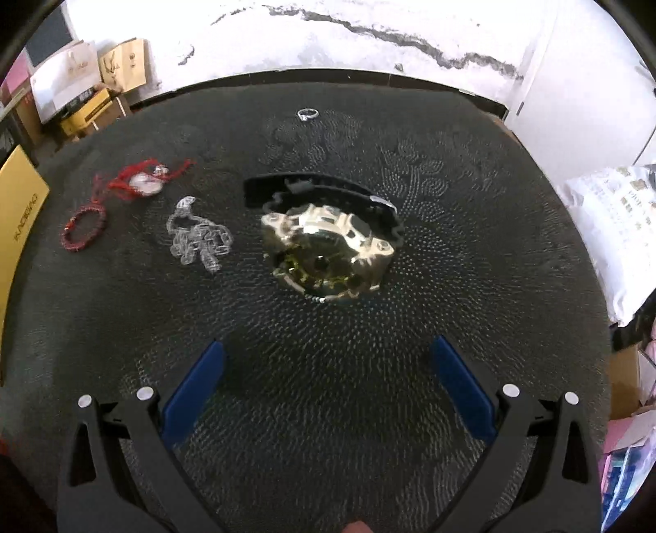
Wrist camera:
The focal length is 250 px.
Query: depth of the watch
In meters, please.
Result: 0.095 m.
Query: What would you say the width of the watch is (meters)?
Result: 0.065 m.
